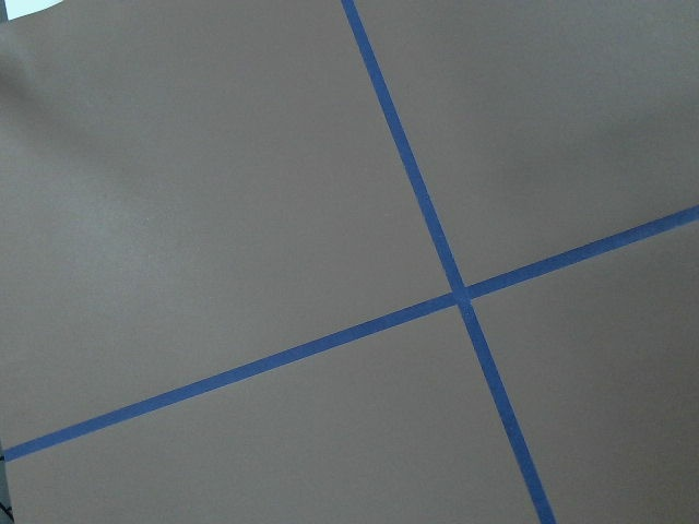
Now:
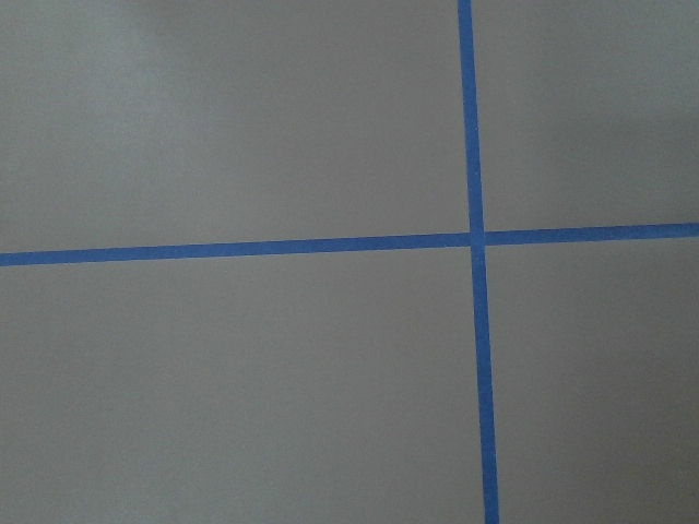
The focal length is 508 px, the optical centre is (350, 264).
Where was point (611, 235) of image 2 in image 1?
[583, 254]
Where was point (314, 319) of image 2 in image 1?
[332, 417]
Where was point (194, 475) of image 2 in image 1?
out of view
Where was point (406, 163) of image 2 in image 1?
[374, 245]
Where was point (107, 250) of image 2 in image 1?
[125, 408]
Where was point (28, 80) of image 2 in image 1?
[20, 273]
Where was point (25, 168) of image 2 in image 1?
[34, 354]
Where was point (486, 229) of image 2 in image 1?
[466, 284]
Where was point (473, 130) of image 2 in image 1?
[425, 198]
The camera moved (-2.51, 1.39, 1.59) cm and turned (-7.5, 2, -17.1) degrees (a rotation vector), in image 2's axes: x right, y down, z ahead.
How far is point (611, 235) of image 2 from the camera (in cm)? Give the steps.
Same point in image 1: (583, 254)
Lens distortion: small
With the camera's turn undone = (583, 254) rotated by (7.5, -2, 17.1) degrees = (565, 254)
Shift in x = 565 - 611 = -46 px
Pixels from centre = 565 - 350 = 215 px
Depth = (focal length * move right - pixels from centre * move ahead) / shift = (508 * (-2.51) - 215 * 1.59) / (-46) = (-1275.08 - 341.85) / (-46) = -1616.93 / (-46) = 35.2 cm
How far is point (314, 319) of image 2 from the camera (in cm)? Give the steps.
Same point in image 1: (332, 417)
Lens distortion: small
With the camera's turn undone = (332, 417) rotated by (7.5, -2, 17.1) degrees = (282, 334)
Shift in x = 282 - 314 = -32 px
Pixels from centre = 282 - 350 = -68 px
Depth = (focal length * move right - pixels from centre * move ahead) / shift = (508 * (-2.51) - (-68) * 1.59) / (-32) = (-1275.08 - (-108.12)) / (-32) = -1166.96 / (-32) = 36.5 cm
